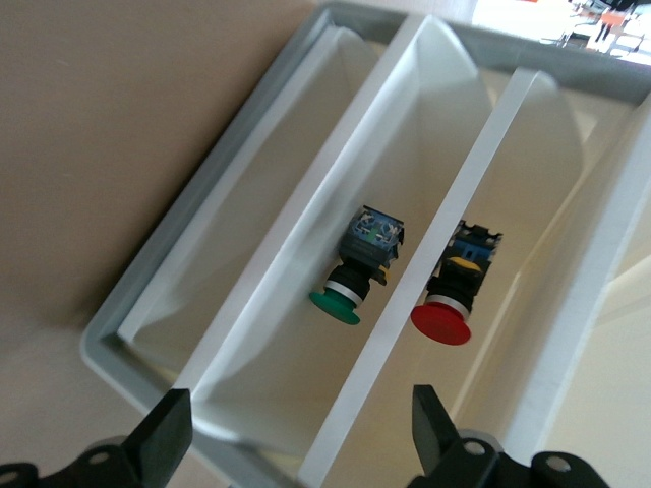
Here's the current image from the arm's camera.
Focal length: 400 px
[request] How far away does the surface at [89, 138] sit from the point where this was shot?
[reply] The surface at [89, 138] sits about 18.3 centimetres away.
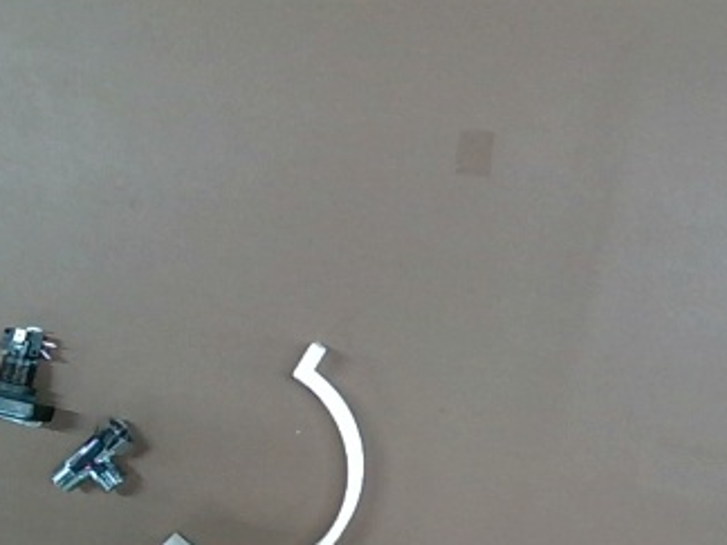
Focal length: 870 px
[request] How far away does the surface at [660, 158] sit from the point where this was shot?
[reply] The surface at [660, 158] sits about 57.2 centimetres away.
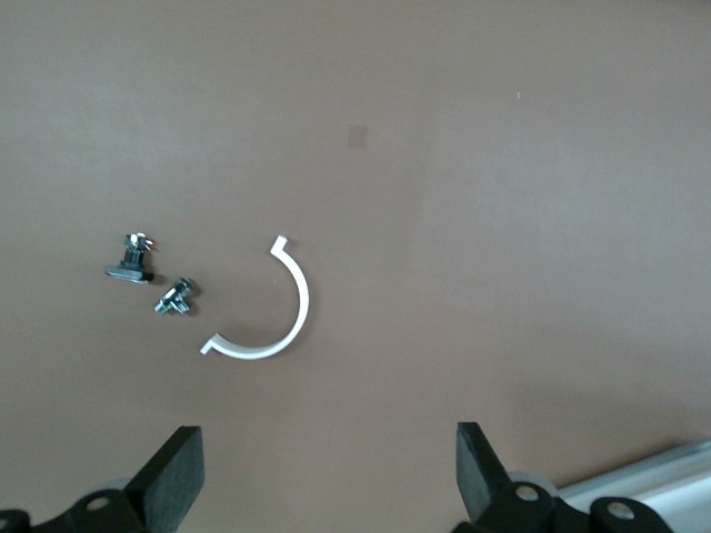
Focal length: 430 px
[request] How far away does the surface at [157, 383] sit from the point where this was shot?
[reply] The surface at [157, 383] sits about 61.4 centimetres away.
